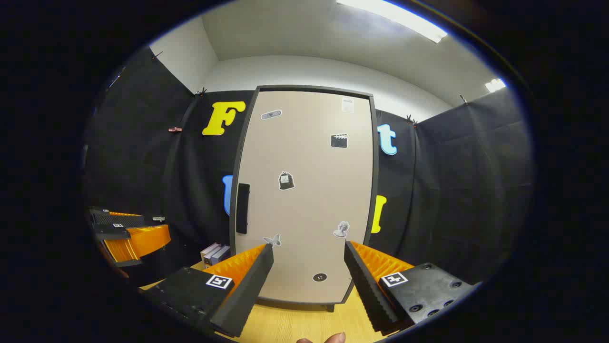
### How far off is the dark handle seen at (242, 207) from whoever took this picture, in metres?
0.341 m

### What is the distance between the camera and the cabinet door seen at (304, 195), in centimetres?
35.3 cm

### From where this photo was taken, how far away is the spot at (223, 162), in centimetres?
82.9 cm

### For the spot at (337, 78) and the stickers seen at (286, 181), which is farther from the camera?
the spot at (337, 78)

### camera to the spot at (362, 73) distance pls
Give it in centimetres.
117.3 cm

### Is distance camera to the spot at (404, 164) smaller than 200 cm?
yes

